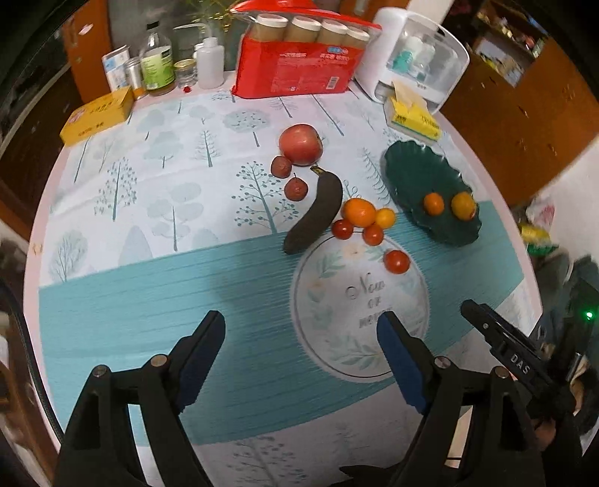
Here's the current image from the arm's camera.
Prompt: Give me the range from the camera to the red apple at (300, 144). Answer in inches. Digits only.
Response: 11

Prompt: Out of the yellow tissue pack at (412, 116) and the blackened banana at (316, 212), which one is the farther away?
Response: yellow tissue pack

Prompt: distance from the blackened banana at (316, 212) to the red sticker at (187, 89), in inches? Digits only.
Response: 17

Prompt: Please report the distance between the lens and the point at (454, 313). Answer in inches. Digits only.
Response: 12

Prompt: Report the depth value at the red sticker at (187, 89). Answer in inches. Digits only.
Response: 15

